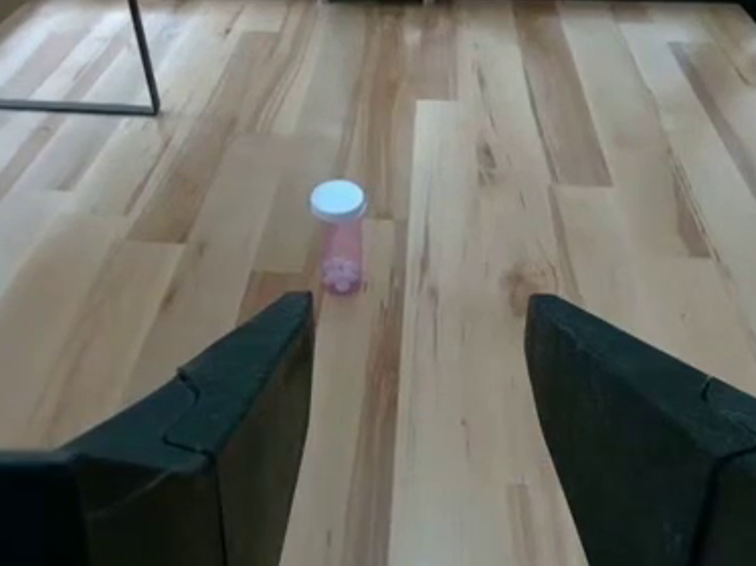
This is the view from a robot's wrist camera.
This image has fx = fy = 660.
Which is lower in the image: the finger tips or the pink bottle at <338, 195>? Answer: The finger tips are lower in the image.
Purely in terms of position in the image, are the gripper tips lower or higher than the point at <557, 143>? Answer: The gripper tips are lower in the image.
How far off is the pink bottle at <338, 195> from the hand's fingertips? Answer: Right now, the pink bottle at <338, 195> is 22.0 cm from the gripper tips.
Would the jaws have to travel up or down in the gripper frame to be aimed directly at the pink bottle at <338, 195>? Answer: For pointing at the pink bottle at <338, 195>, the required vertical shift in the tool frame is down.
